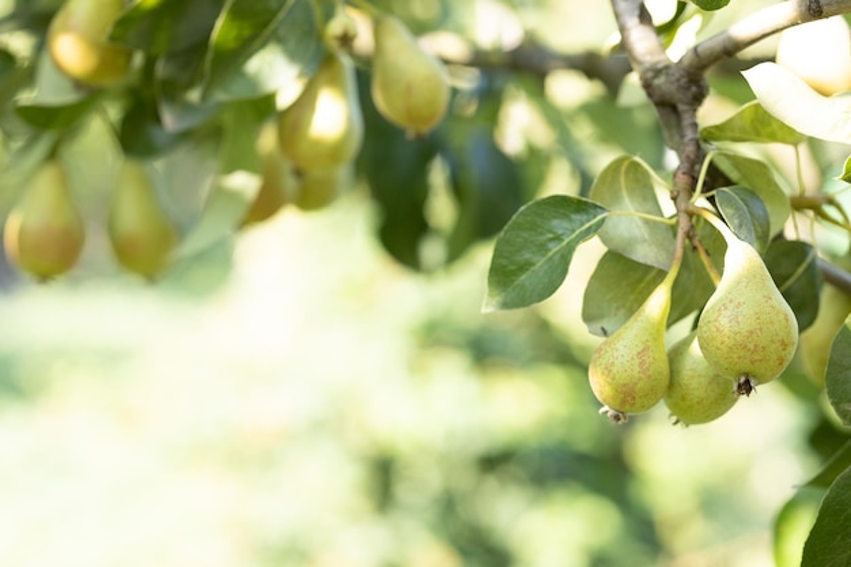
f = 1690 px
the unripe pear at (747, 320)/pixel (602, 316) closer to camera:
the unripe pear at (747, 320)
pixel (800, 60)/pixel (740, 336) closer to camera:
pixel (740, 336)
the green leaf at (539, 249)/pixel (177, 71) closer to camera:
the green leaf at (539, 249)
